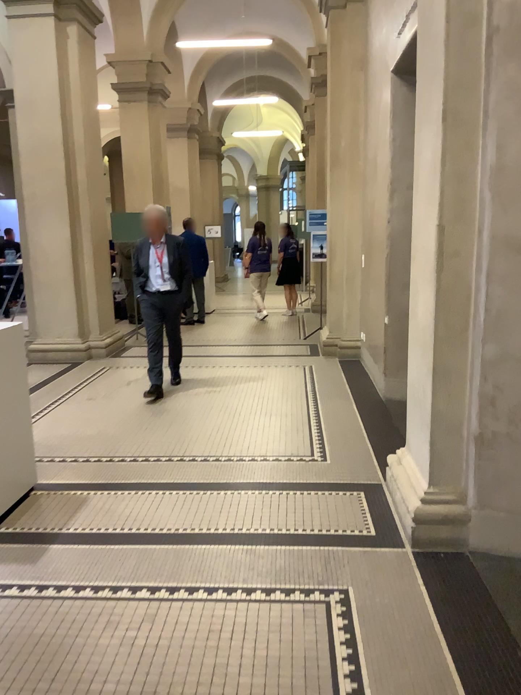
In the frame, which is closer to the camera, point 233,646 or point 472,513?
point 233,646

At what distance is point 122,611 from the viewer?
2281 millimetres

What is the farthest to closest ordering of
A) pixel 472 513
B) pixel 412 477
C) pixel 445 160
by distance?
pixel 412 477 → pixel 472 513 → pixel 445 160

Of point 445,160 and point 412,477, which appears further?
point 412,477

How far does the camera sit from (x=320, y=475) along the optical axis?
3.53 m

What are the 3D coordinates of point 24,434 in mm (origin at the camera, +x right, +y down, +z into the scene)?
(-1311, 527, 3230)

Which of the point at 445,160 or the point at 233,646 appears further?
the point at 445,160

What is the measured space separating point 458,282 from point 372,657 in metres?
1.54

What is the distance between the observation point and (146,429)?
446cm

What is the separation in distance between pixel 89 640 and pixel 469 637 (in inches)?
54.3

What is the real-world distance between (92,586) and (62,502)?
874 mm

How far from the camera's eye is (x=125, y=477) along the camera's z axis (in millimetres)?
3543

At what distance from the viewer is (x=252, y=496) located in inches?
129

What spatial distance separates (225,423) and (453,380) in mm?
2299

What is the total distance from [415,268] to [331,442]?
179cm

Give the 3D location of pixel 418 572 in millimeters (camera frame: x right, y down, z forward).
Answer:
(681, 1001, 2488)

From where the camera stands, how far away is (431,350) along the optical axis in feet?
8.61

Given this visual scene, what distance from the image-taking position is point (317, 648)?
2.05 meters

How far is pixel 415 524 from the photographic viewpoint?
2730 mm

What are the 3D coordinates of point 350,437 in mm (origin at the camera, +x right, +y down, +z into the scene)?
(652, 699, 4160)

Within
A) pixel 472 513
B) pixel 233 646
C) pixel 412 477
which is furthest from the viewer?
pixel 412 477

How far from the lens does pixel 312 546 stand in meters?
2.73

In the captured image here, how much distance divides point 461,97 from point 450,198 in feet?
1.35
